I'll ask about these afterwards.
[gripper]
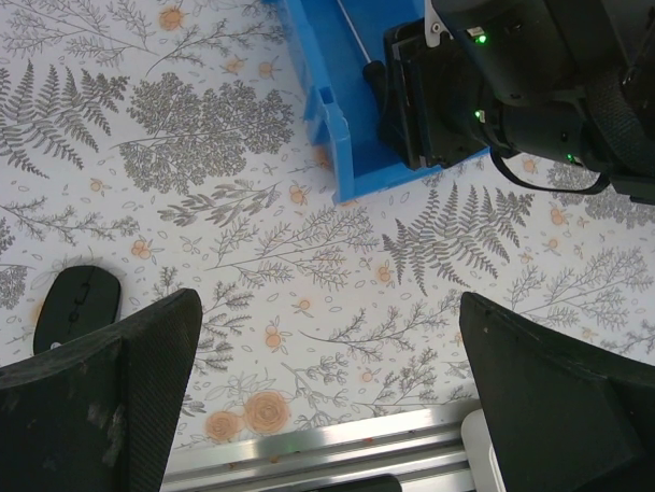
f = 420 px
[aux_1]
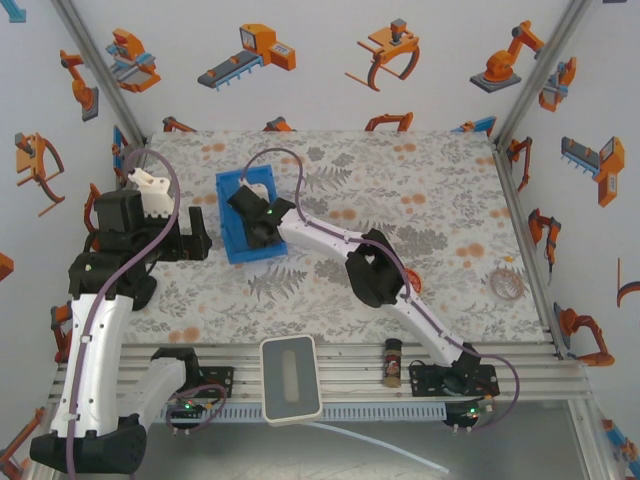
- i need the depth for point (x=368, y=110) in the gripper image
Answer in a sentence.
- It's roughly 15.3 in from the lens.
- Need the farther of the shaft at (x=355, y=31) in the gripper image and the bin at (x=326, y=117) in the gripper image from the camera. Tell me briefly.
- Farther: the shaft
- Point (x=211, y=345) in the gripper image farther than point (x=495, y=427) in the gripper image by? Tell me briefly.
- 10.1 in farther.
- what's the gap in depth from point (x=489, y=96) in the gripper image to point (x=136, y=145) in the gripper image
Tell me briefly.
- Just about 5.3 in.
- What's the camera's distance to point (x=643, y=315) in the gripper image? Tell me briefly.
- 16.8 in.
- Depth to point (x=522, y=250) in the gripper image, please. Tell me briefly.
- 16.2 in or so.
